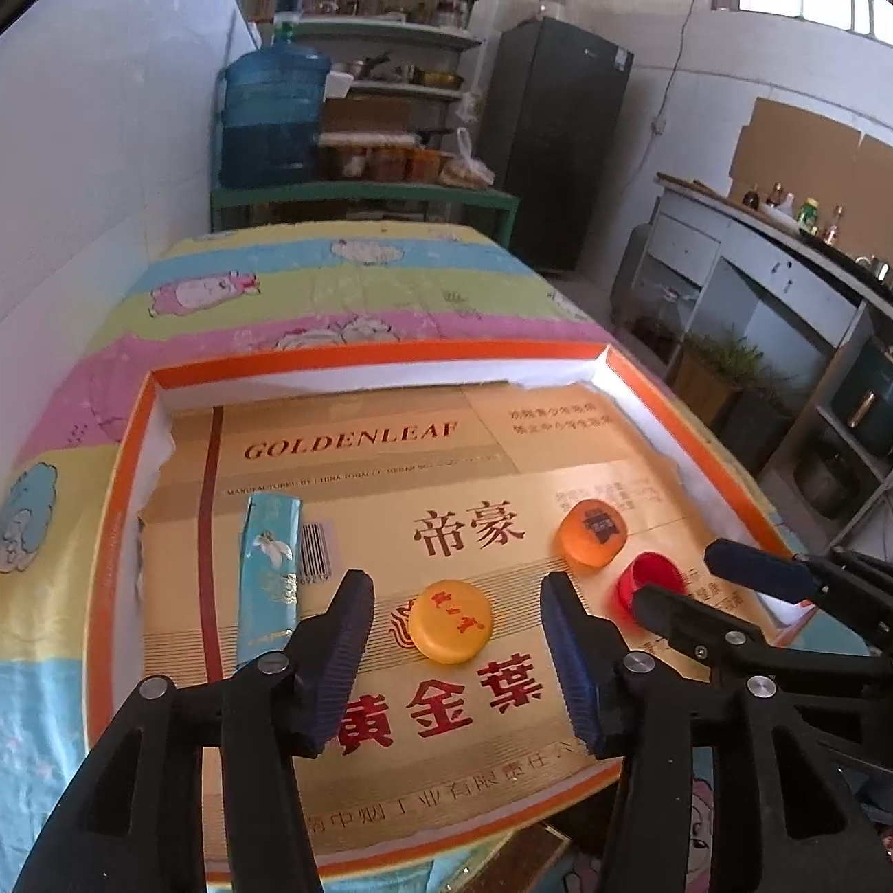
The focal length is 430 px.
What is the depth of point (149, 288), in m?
0.33
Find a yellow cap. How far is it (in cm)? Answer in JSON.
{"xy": [448, 622], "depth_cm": 13.8}
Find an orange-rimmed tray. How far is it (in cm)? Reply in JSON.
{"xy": [118, 521], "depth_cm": 12.6}
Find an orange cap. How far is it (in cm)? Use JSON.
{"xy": [592, 532], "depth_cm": 17.6}
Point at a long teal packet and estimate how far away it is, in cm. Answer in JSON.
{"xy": [270, 570], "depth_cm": 13.5}
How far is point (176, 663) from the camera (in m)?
0.11
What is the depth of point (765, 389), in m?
1.07
